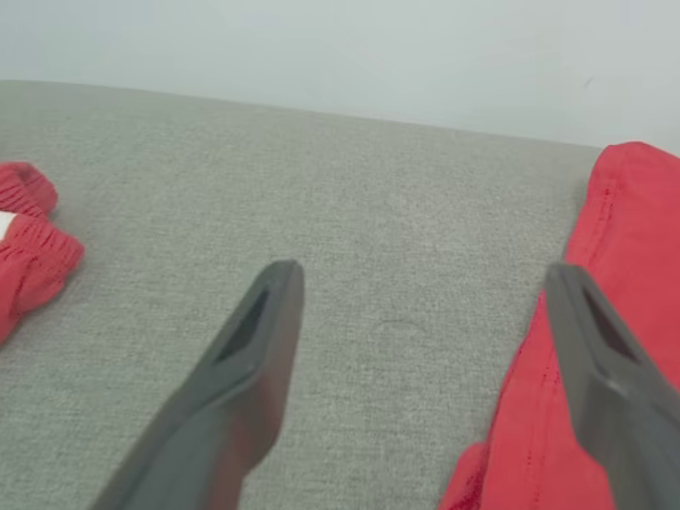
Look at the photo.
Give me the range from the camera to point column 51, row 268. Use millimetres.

251 millimetres

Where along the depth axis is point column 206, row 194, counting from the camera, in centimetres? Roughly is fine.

33 centimetres

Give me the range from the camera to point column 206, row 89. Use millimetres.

640 millimetres

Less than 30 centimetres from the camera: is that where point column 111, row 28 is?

No

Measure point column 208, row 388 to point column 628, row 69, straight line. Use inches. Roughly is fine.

26 inches

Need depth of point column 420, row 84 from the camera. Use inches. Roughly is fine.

25 inches

